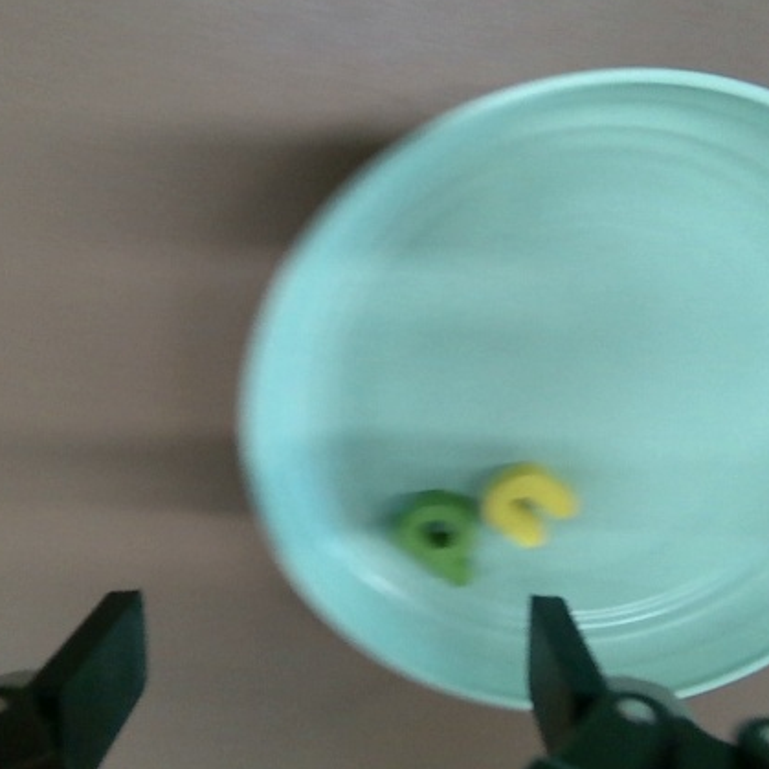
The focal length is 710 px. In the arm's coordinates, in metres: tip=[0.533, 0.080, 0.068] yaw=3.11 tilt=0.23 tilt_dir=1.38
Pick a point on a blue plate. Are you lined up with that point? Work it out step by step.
Blue plate: at (661, 285)
Where the gripper would land: (361, 475)
Error right in the picture ~ 0.087 m
Error up in the picture ~ 0.064 m
Picture right, in the arm's axes = (cos(yaw), sin(yaw)) = (cos(3.11), sin(3.11)) = (-1.000, 0.032)
Picture up, in the arm's axes = (-sin(yaw), cos(yaw)) = (-0.032, -1.000)
Move = error right * picture right + error up * picture up = 0.087 * (-1.000, 0.032) + 0.064 * (-0.032, -1.000) = (-0.089, -0.061) m
Goal = tip + move = (0.533, 0.080) + (-0.089, -0.061) = (0.444, 0.019) m
Distance to move = sqrt((-0.089)**2 + (-0.061)**2) = 0.108 m
Lined up (within 0.02 m)? 0.108 >= 0.02, so no
